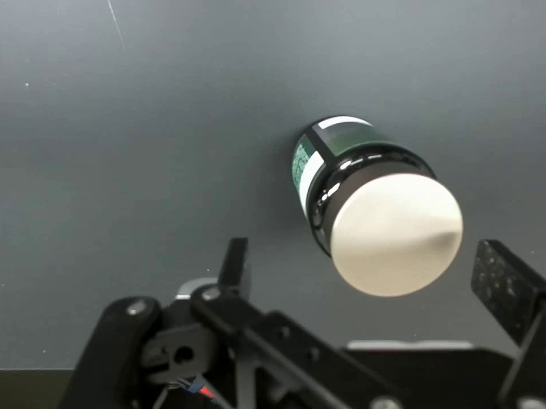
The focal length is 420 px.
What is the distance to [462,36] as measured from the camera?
24.8 centimetres

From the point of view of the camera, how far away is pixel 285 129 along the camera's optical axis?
263mm

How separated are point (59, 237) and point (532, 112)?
0.32 m

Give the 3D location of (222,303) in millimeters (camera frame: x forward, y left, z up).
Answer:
(109, 13, -26)

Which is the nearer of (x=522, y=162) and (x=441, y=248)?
(x=441, y=248)

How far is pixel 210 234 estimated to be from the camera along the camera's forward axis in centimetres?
28.6

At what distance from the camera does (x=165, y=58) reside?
0.802ft

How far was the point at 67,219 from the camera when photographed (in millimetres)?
277

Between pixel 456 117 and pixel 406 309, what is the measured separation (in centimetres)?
14.9

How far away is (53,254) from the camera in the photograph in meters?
0.28

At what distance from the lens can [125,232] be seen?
282mm

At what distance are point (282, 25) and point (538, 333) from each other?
20.8 centimetres

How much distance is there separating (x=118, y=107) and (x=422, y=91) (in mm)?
187

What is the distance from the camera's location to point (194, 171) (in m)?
0.27

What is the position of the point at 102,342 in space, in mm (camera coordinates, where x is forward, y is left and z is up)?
(94, 38, -31)

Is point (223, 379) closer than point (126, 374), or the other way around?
point (126, 374)

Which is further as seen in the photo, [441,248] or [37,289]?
[37,289]
